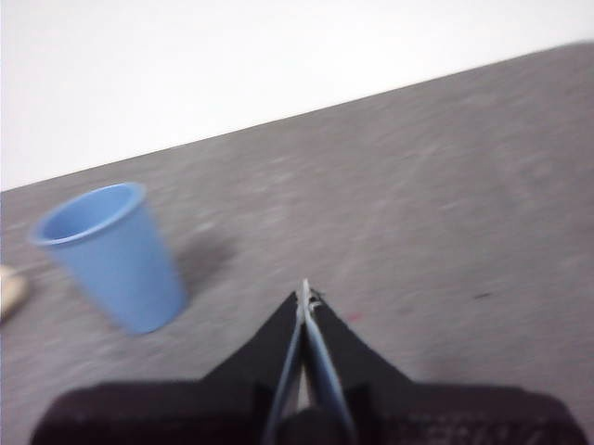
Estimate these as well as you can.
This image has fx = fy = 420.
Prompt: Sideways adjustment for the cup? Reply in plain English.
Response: I'd say 14 centimetres to the left.

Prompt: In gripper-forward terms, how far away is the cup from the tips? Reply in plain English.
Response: It's 15 centimetres.

